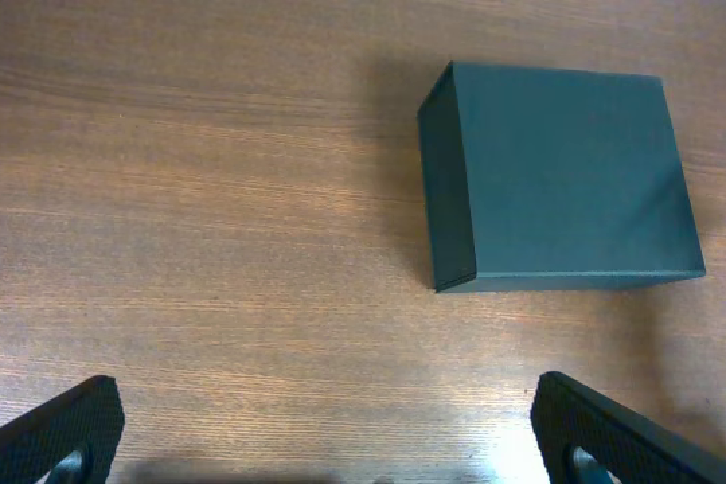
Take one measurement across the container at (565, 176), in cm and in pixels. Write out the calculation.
True size ≈ 21.7 cm
Edge pixels: (424, 178), (682, 171)
Size in the image = sqrt((682 - 424)^2 + (178 - 171)^2) = 258 px
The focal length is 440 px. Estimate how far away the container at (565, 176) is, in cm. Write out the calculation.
Distance = focal length * true size / size in the image = 440 * 21.7 / 258 = 37.0 cm
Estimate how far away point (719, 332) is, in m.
0.439
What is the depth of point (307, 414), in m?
0.357
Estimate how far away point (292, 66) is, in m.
0.427
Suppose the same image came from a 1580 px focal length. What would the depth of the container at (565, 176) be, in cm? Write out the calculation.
Distance = focal length * true size / size in the image = 1580 * 21.7 / 258 = 132.9 cm
